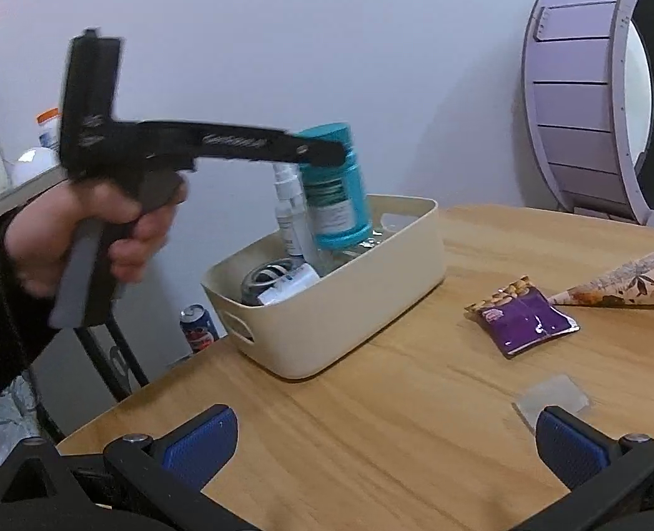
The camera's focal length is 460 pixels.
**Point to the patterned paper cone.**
631,280

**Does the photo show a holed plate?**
No

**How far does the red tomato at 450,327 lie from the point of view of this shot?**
I can't answer that: there isn't a red tomato in the photo.

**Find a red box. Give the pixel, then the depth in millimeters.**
I can't answer that: there isn't a red box in the photo.

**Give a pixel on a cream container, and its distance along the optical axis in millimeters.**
361,313, 341 mm

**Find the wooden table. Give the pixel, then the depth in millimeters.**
435,420, 259 mm

